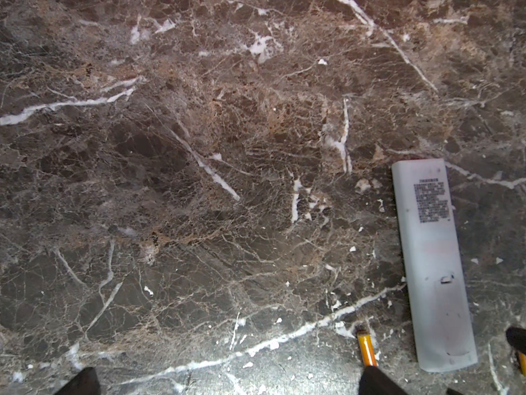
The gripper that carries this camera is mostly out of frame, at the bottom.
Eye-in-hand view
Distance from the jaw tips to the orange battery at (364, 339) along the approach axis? 10.9 centimeters.
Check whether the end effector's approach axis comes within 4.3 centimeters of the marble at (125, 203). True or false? False.
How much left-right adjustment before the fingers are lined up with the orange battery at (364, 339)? Right 12.7 centimeters.
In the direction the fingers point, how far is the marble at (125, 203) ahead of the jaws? 15.4 centimeters.
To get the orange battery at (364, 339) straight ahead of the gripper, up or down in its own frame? Down.
